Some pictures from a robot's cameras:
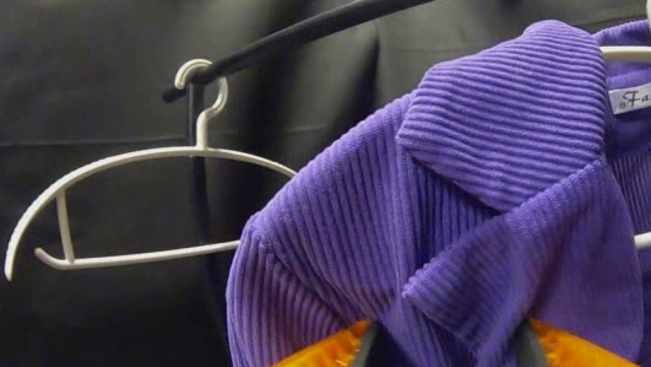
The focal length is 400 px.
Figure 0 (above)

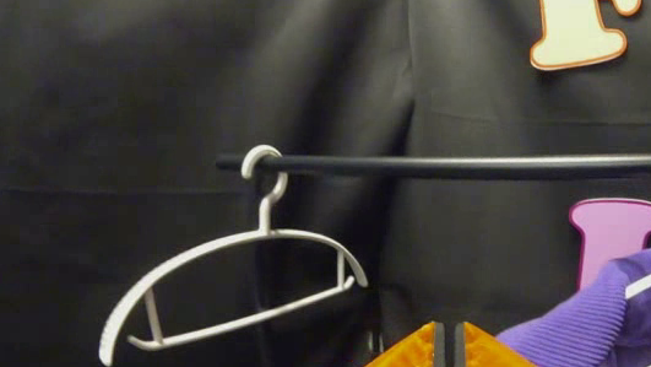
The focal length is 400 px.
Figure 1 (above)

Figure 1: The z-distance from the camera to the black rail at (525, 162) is 8.9 inches.
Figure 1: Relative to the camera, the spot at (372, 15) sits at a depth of 27.6 inches.
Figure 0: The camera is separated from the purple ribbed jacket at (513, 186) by 4.4 inches.
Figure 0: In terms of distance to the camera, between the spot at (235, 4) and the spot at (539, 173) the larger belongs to the spot at (235, 4).
